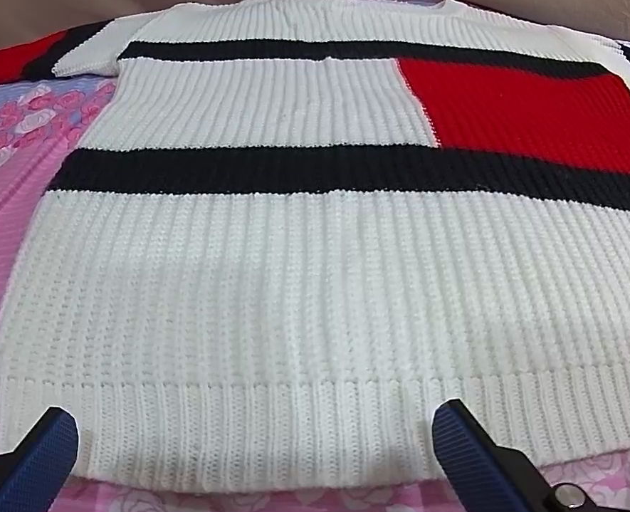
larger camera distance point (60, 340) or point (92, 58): point (92, 58)
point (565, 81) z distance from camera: 352 mm
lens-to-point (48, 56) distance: 382 mm
